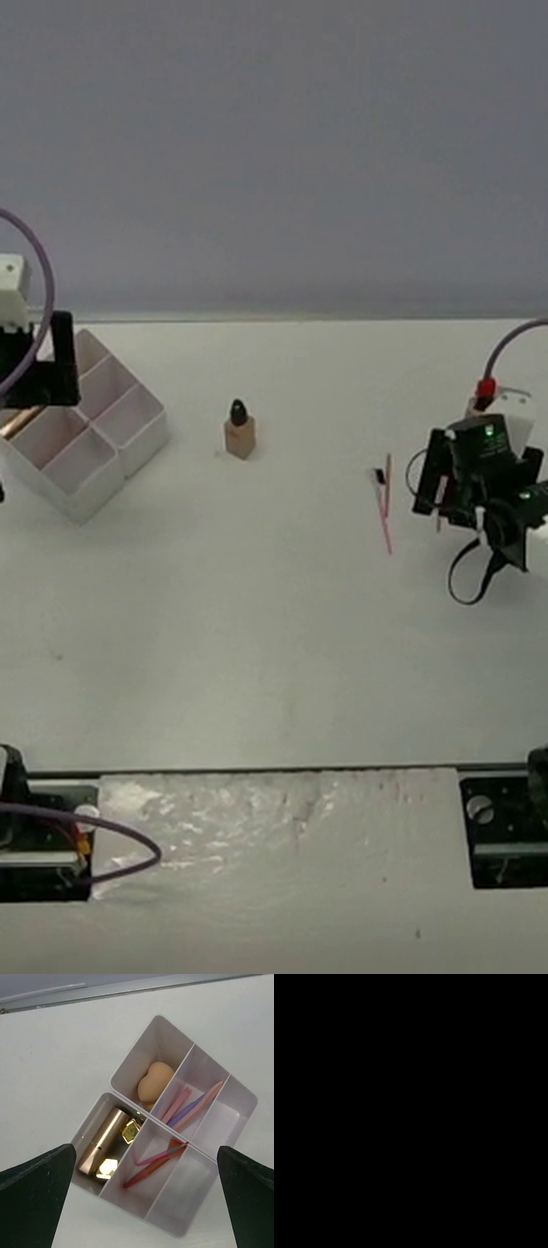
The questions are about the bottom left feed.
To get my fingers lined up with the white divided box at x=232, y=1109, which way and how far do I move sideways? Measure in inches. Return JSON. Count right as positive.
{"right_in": 4.7}

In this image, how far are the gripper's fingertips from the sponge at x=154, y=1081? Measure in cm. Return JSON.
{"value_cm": 16.5}

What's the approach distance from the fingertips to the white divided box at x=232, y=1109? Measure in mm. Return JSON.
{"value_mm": 161}

